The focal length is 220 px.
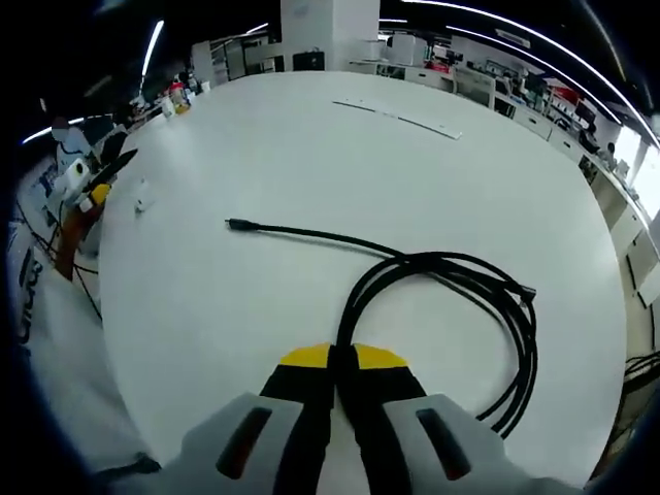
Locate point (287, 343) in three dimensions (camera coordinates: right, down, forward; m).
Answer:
(-0.035, 0.061, 0.129)

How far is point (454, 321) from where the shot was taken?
0.442 feet

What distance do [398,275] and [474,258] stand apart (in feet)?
0.239

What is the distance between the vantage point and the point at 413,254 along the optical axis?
0.533 feet

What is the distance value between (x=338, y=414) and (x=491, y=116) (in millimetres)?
862

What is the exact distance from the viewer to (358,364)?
8.8cm

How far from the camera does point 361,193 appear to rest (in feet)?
0.710

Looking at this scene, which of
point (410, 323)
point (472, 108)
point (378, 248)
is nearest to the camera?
point (410, 323)

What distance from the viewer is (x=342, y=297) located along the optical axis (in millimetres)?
150

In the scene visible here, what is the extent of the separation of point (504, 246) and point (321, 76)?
1060mm

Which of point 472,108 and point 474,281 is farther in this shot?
point 472,108

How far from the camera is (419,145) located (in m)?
0.290

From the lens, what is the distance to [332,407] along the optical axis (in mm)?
101

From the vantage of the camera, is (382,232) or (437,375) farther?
(382,232)

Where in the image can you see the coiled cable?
[454, 299]

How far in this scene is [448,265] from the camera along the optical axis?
155 mm

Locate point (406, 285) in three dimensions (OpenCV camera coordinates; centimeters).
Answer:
(4.8, 2.5, 15.4)

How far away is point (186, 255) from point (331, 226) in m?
0.146
